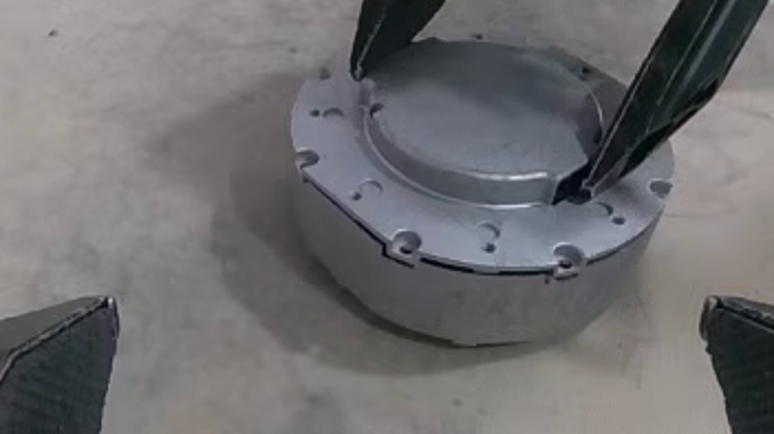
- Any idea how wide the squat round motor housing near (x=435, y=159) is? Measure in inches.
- Probably around 3.4 inches.
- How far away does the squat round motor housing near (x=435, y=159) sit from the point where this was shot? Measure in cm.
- That's 19.5 centimeters.
